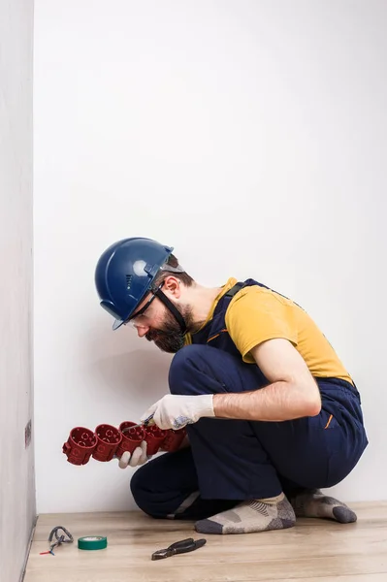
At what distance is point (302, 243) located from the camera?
2516 millimetres

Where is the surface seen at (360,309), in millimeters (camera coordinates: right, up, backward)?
(610, -69, -2531)

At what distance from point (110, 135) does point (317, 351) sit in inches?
41.3

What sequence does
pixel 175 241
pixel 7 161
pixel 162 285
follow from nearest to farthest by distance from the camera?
pixel 7 161
pixel 162 285
pixel 175 241

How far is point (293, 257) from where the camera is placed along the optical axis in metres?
2.51

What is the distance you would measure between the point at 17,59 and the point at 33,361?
0.98 metres

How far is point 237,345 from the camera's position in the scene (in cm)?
188

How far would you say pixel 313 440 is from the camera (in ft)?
6.37

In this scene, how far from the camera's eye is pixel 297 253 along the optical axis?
251 centimetres

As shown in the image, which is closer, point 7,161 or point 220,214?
point 7,161

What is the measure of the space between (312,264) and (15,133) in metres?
1.25

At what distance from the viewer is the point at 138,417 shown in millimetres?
2363

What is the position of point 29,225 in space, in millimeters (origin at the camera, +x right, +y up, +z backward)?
(-519, 207, -2191)

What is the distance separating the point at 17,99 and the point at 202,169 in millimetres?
865

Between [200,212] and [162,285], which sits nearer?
[162,285]

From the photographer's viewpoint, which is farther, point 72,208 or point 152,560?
point 72,208

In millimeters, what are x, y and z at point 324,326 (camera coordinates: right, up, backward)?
(474, -128, -2504)

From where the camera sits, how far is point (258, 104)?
8.32 feet

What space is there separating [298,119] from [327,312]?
2.36 feet

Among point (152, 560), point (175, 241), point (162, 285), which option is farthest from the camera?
point (175, 241)

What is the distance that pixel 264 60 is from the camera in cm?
255

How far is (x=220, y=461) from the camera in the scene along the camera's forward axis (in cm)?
200

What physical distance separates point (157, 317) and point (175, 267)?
6.5 inches
